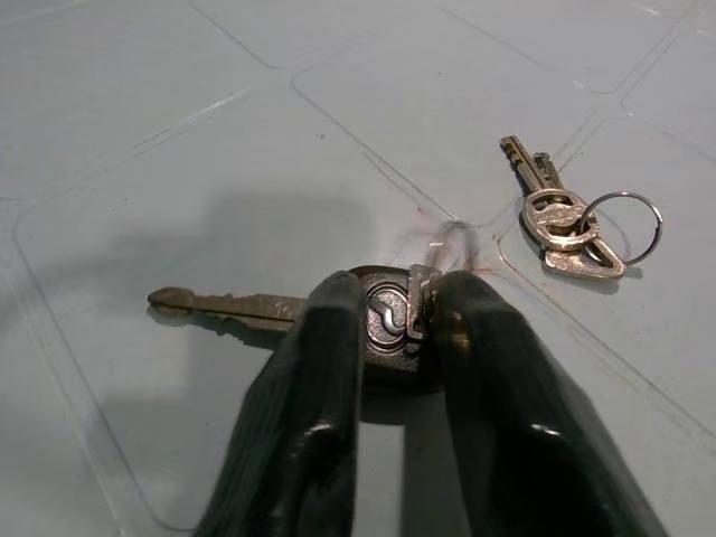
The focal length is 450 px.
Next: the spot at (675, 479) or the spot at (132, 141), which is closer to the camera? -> the spot at (675, 479)
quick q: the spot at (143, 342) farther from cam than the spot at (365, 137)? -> no
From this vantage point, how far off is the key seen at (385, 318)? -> approximately 4.3 inches
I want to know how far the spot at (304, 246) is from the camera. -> approximately 4.9 inches
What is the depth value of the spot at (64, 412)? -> approximately 3.8 inches
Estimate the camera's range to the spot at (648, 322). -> approximately 4.7 inches
